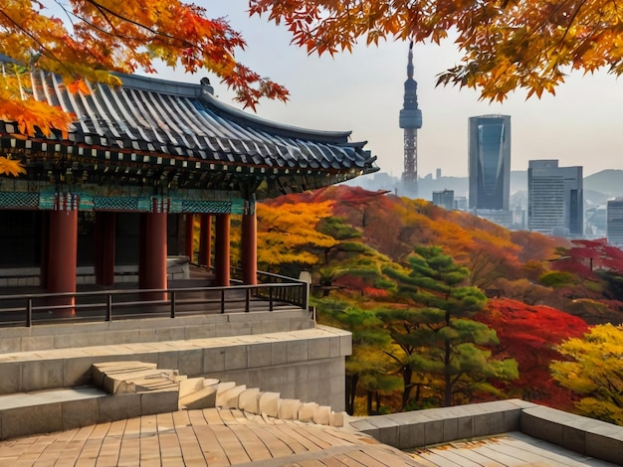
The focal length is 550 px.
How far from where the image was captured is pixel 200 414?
836 cm

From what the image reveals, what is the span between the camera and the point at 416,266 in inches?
976

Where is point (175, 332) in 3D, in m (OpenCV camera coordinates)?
(-2.80, 2.04, 11.42)

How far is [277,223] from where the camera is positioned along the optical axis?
28.6 meters

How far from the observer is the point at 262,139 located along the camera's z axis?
1306 cm

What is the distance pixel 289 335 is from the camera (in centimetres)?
1220

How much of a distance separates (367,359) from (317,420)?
13.6 meters

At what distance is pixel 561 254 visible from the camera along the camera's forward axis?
33.4 metres

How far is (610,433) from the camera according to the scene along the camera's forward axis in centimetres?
837

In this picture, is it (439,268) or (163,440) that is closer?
(163,440)

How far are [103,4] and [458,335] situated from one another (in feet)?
63.0

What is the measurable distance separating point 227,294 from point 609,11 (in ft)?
38.6

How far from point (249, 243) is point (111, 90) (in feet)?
16.9

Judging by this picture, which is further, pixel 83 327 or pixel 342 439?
pixel 83 327

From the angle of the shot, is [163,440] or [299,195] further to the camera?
[299,195]

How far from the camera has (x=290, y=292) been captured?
13.9 meters

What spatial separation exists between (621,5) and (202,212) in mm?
10194

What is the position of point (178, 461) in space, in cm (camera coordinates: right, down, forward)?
(-144, 247, 598)

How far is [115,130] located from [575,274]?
2795 centimetres

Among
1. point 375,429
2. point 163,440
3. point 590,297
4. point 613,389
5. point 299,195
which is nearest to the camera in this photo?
point 163,440

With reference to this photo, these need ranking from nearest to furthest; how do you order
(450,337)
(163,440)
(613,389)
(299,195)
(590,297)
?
1. (163,440)
2. (613,389)
3. (450,337)
4. (590,297)
5. (299,195)

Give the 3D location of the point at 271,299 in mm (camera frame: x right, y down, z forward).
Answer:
(-933, 1532, 12820)

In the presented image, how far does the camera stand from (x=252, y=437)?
6938mm
